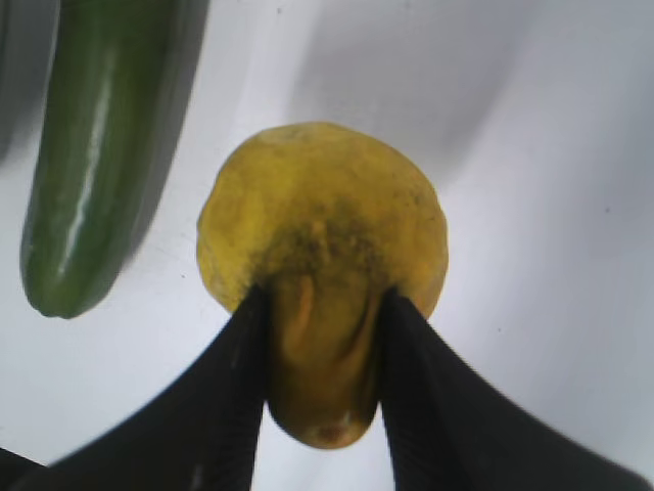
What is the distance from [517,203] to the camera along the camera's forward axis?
0.20 m

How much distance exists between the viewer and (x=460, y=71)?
0.618 feet

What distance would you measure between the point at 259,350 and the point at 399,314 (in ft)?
0.10

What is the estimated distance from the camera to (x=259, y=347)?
10.1 cm

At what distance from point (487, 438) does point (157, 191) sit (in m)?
0.19

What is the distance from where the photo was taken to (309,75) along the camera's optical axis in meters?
0.20

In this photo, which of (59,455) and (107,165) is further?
(59,455)

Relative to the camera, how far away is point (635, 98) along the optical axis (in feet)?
0.60

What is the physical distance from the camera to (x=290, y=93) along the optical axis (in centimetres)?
20.1

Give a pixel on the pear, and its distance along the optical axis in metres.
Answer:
(322, 240), 0.110 metres

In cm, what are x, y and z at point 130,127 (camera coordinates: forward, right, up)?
(18.3, -7.2, 3.6)

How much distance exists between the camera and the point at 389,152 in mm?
130

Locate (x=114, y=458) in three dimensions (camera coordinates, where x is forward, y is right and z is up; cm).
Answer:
(6.2, -2.6, -2.9)

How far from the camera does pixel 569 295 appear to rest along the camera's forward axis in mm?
217

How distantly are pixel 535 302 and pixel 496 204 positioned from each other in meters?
0.05

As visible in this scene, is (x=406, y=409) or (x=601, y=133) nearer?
(x=406, y=409)

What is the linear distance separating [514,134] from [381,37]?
0.207 feet

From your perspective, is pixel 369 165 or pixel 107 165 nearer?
pixel 369 165
